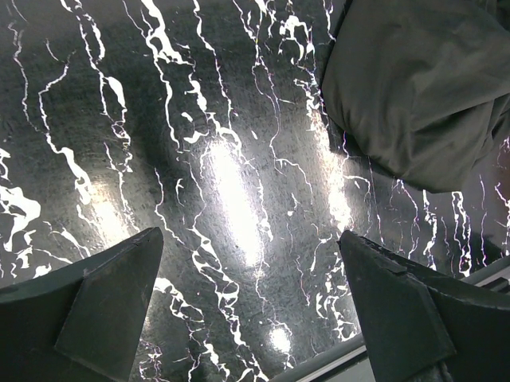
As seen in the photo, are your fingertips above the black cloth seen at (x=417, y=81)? No.
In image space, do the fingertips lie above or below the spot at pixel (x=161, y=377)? Above.
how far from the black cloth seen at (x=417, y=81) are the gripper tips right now ~27.5 cm.
